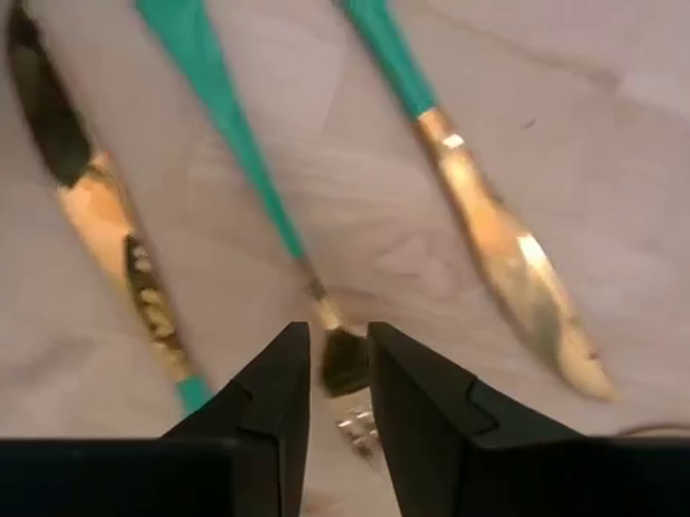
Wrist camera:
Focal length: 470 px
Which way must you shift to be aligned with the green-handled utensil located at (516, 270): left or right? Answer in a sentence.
Measured against the claw, the green-handled utensil located at (516, 270) lies right.
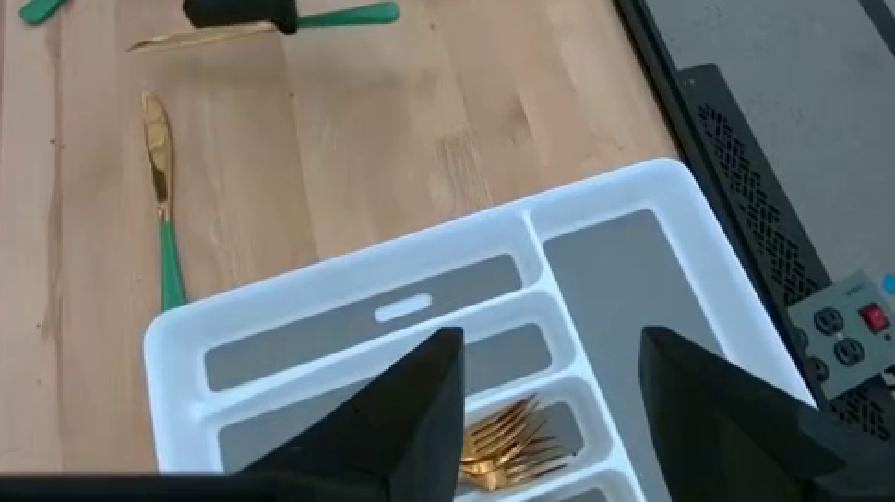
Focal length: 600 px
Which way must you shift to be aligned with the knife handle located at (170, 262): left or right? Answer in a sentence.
Measured against the claw, the knife handle located at (170, 262) lies left.
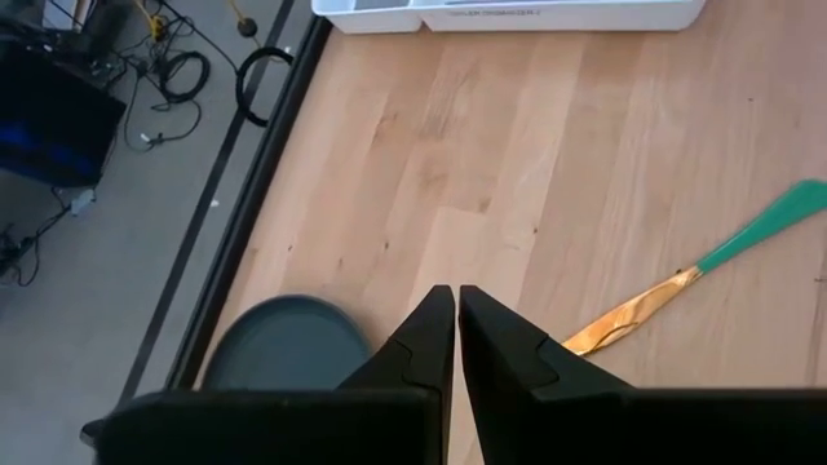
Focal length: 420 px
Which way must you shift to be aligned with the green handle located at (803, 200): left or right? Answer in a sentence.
Measured against the claw, the green handle located at (803, 200) lies right.
